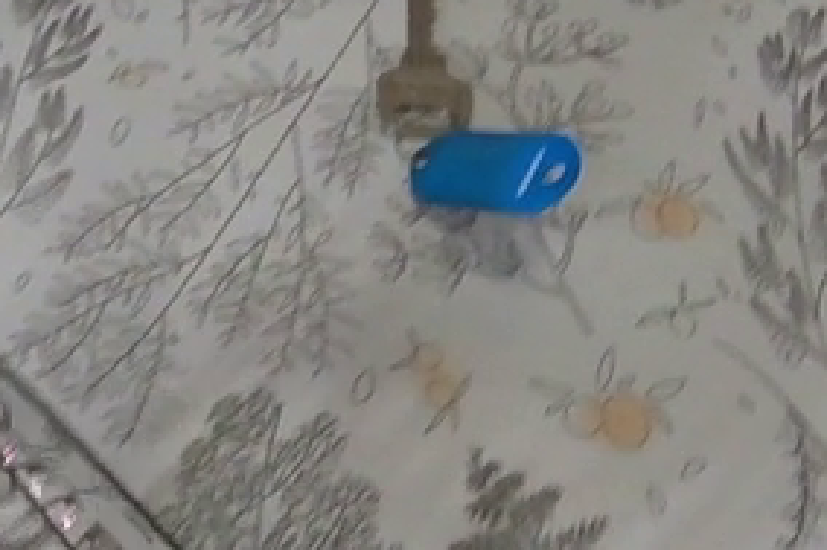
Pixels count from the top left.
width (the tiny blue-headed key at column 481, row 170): 1.9 cm
